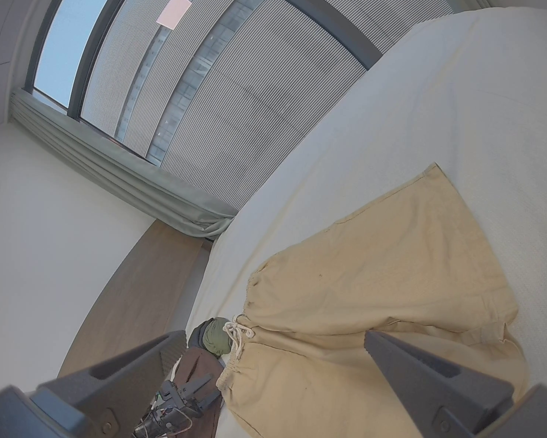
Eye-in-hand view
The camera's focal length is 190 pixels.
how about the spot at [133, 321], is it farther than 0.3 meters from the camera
yes

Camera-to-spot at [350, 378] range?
about 0.166 meters

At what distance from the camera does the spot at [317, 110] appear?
about 1.087 meters

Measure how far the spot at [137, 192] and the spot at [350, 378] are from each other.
about 1.436 meters

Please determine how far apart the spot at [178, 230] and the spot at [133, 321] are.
about 0.696 meters

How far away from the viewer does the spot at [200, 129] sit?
about 1.138 meters

